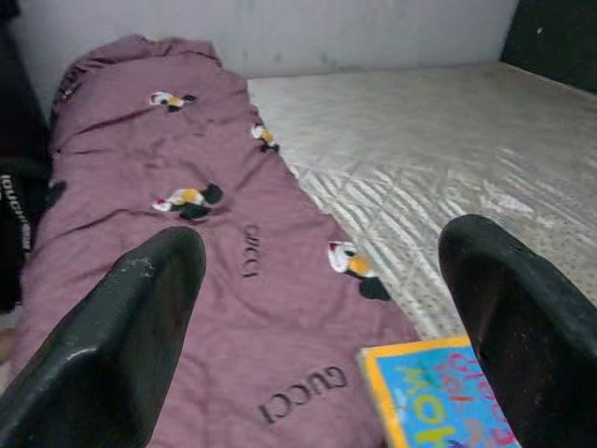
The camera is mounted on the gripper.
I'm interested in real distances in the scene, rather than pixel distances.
Q1. Estimate the distance that separates the spot at pixel <355, 356> and the spot at pixel <201, 334>. A rough figure will do.
A1. Around 7 inches

Q2. Estimate the distance that separates the spot at pixel <263, 89> and the spot at pixel <471, 281>. A rough figure will do.
A2. Around 48 inches

Q3. Estimate the distance that separates the spot at pixel <267, 427> and the spot at pixel <246, 93>. A rough figure will do.
A3. Around 37 inches

